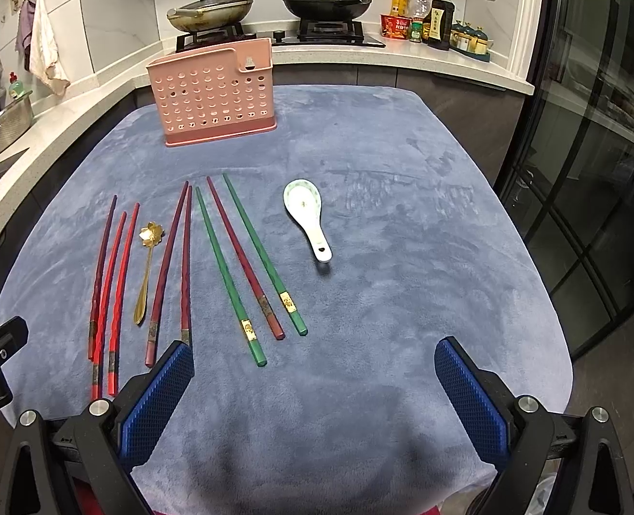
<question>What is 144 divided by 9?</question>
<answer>It's 16</answer>
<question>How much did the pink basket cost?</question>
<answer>I can't tell the basket's price from the photo.</answer>
<question>Is the blue cloth @ (386, 250) more than 17 cm from where the picture was taken?</question>
<answer>Yep</answer>
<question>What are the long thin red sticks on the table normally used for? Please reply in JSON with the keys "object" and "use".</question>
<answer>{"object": "chopsticks", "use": "picking up and eating food"}</answer>
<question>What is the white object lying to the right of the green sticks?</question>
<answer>A white spoon</answer>
